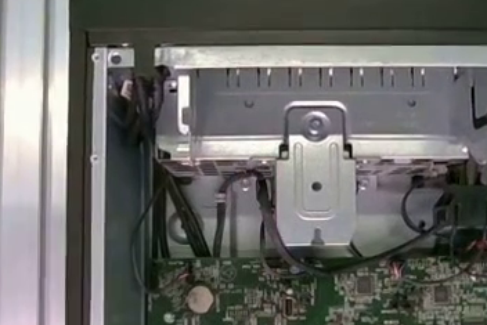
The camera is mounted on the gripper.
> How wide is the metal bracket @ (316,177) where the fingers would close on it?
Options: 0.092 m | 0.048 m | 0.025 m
0.048 m
